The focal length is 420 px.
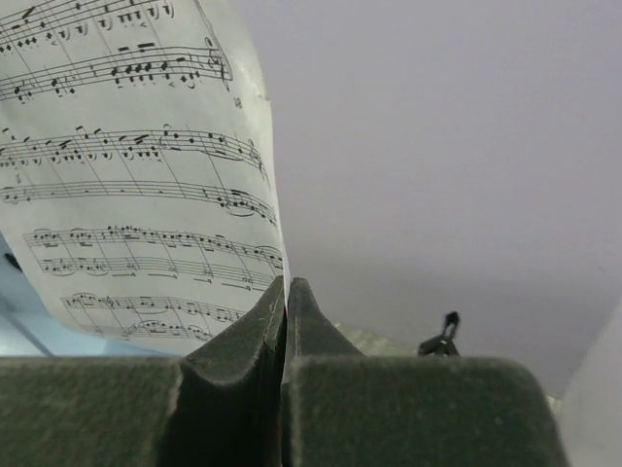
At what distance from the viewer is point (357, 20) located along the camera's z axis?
46.1cm

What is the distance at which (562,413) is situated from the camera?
0.65 meters

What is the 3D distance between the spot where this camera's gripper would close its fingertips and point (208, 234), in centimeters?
5.2

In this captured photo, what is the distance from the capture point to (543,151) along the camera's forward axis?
45.4 cm

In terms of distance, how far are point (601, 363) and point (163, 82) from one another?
60.5cm

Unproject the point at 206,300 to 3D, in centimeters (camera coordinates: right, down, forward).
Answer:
(-5.0, 3.2, 20.0)

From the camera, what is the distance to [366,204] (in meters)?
0.62

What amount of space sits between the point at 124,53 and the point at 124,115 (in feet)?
0.07

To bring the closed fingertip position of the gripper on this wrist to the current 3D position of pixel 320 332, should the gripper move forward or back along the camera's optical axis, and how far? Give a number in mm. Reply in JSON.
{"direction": "back", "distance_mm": 59}

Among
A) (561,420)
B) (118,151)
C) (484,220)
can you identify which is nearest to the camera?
(118,151)

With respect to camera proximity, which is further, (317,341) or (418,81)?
(418,81)

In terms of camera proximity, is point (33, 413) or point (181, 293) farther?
point (181, 293)

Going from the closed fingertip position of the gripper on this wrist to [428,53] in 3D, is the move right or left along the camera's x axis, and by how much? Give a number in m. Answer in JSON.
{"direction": "right", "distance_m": 0.132}

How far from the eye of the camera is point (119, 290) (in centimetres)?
20.4

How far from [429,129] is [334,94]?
126mm

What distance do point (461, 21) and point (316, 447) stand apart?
0.47 metres

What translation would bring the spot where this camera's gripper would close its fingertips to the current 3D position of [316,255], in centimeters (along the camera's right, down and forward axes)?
(1.6, 2.0, 59.4)

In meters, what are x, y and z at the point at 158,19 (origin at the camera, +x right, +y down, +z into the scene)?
(-0.050, -0.070, 0.137)

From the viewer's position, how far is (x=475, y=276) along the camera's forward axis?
606 mm

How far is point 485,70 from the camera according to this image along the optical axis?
43.3cm

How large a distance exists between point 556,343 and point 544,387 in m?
0.11

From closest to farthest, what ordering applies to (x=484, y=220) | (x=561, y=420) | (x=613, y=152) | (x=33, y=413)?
(x=33, y=413), (x=613, y=152), (x=484, y=220), (x=561, y=420)

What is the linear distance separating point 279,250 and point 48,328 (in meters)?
0.22

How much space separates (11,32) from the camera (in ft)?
0.48

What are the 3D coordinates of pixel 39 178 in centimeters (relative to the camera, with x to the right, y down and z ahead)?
(-11.7, -2.4, 17.9)

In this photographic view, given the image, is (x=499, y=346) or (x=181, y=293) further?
(x=499, y=346)

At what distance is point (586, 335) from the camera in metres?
0.58
